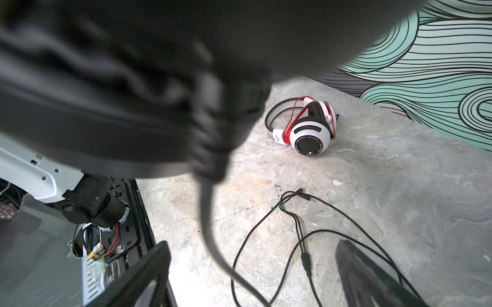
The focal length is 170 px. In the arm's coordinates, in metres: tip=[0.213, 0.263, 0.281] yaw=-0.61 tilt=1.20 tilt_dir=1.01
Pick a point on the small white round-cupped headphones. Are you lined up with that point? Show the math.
Small white round-cupped headphones: at (310, 134)
Where the gripper would land if lowered vertically: (272, 296)
Error right in the picture ~ 0.114 m
Error up in the picture ~ 0.270 m
Picture right, in the arm's axes = (cos(yaw), sin(yaw)) = (cos(-0.61), sin(-0.61)) = (0.820, -0.573)
Picture up, in the arm's axes = (-sin(yaw), cos(yaw)) = (0.573, 0.820)
Move = error right * picture right + error up * picture up = 0.114 * (0.820, -0.573) + 0.270 * (0.573, 0.820) = (0.248, 0.156) m
Target = tip + move = (0.213, 0.263) + (0.248, 0.156) = (0.461, 0.419) m
Length of the move = sqrt(0.248**2 + 0.156**2) = 0.293 m
Lined up (within 0.02 m)? 0.293 >= 0.02, so no
